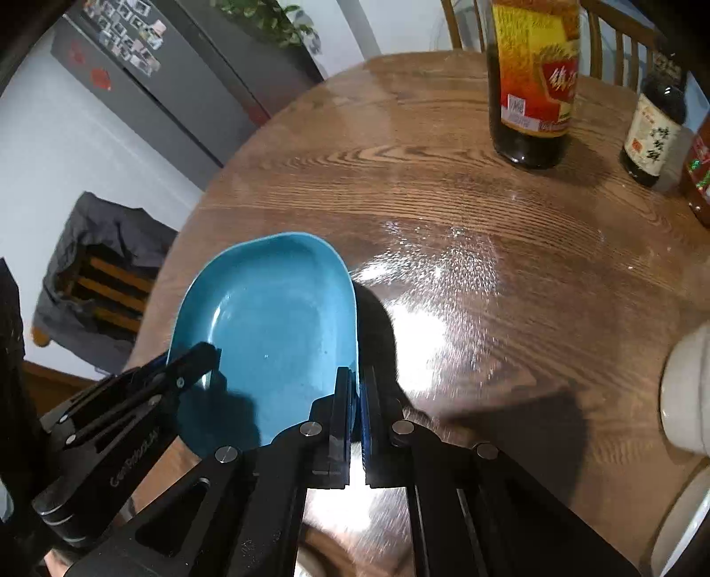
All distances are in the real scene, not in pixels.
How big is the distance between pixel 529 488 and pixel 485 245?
0.140 metres

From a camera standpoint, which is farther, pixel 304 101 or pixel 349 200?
pixel 304 101

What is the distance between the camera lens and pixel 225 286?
0.555ft

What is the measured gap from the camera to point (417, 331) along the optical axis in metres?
0.151

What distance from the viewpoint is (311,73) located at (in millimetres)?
913

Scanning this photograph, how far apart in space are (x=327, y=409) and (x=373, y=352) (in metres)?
0.071

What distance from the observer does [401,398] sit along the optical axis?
0.142 metres

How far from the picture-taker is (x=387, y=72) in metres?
0.264

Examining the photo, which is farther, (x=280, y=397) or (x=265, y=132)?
(x=265, y=132)

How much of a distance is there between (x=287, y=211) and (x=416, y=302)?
137 millimetres

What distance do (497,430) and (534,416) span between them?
0.072 ft

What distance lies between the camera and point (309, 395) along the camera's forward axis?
136 mm

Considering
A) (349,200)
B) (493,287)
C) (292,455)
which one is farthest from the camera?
(349,200)

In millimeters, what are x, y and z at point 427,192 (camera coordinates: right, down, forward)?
(54, -79, 179)

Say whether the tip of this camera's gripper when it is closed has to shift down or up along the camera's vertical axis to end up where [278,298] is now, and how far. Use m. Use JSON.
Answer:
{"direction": "up", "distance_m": 0.039}

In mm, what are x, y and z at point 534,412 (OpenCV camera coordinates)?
(97, 58, 113)

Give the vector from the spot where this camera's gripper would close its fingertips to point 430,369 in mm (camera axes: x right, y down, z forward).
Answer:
(41, -1, 12)

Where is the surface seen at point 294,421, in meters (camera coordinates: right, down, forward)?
(-0.031, 0.063, 0.133)

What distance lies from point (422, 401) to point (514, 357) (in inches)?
2.21

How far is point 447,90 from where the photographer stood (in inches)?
8.45

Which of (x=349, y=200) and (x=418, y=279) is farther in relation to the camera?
(x=349, y=200)

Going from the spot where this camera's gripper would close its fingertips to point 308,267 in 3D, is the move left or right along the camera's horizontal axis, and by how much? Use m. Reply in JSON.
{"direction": "left", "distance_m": 0.026}

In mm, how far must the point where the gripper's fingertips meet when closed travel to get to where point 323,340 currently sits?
27

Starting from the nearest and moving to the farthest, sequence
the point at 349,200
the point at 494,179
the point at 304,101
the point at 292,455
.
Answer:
1. the point at 292,455
2. the point at 494,179
3. the point at 349,200
4. the point at 304,101

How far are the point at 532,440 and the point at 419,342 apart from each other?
87 millimetres

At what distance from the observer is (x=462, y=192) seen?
17.0cm

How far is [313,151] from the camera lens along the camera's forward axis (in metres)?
0.241
